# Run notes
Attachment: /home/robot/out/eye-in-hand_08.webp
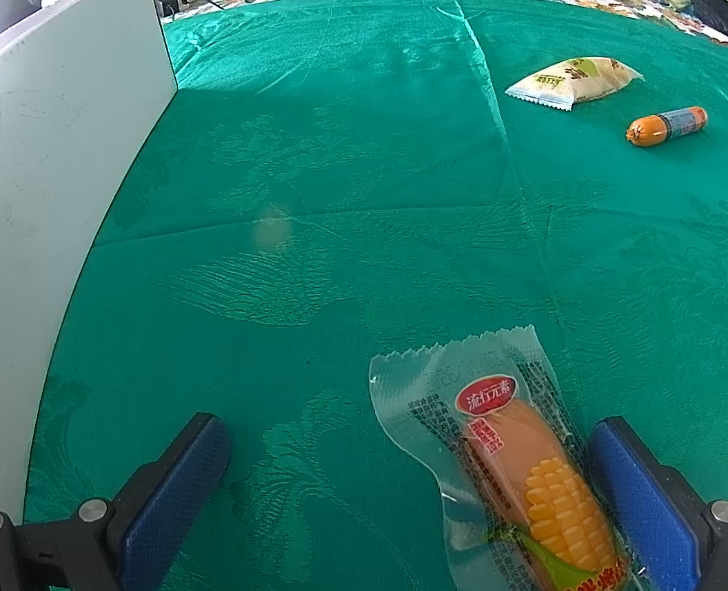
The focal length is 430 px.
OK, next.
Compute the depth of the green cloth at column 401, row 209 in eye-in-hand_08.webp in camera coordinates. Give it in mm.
162 millimetres
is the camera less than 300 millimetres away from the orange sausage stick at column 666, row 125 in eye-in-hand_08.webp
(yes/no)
yes
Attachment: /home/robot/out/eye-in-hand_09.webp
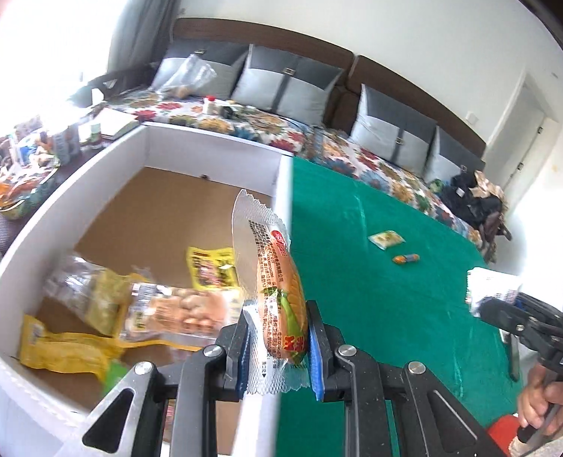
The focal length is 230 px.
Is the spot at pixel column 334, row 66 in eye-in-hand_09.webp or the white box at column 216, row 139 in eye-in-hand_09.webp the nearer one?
the white box at column 216, row 139 in eye-in-hand_09.webp
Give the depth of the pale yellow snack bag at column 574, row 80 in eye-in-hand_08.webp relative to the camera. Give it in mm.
201 millimetres
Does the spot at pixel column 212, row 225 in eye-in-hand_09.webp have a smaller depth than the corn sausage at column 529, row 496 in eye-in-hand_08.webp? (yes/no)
no
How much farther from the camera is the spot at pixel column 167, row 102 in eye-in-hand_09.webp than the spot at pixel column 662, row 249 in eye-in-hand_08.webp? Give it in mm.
853 millimetres
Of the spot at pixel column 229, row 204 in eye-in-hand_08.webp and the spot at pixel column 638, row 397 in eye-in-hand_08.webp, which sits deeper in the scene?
the spot at pixel column 229, row 204 in eye-in-hand_08.webp
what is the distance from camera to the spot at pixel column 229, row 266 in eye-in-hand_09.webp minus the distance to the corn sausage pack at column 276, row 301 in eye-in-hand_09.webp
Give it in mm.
215 millimetres
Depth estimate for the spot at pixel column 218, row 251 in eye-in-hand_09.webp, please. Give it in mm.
333 millimetres
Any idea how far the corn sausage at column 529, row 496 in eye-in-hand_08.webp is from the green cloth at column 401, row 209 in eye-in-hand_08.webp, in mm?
114 millimetres
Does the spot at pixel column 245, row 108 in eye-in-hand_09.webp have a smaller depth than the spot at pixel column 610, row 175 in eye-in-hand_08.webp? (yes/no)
no
